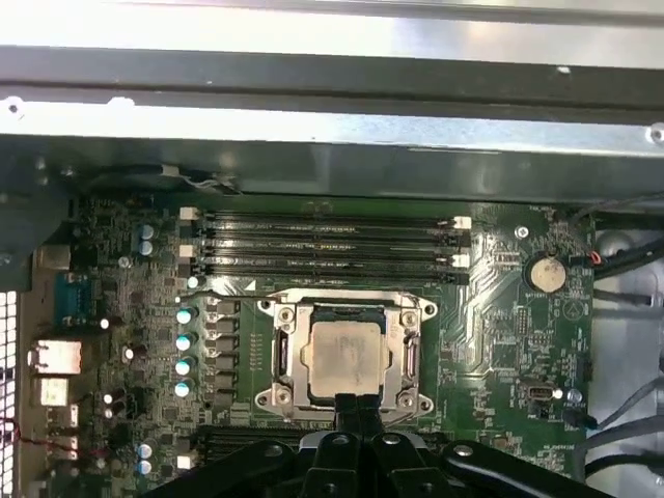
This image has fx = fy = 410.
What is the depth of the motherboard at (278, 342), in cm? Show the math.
Real size ≈ 30.2 cm
Endpoints: (34, 348), (589, 336)
Size in the image = √((589 - 34)² + (348 - 336)²) = 555 px
Depth = focal length · real size / size in the image = 410 · 30.2 / 555 = 22.3 cm
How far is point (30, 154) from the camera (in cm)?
15.5
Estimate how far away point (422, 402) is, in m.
0.237
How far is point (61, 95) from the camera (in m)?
0.087
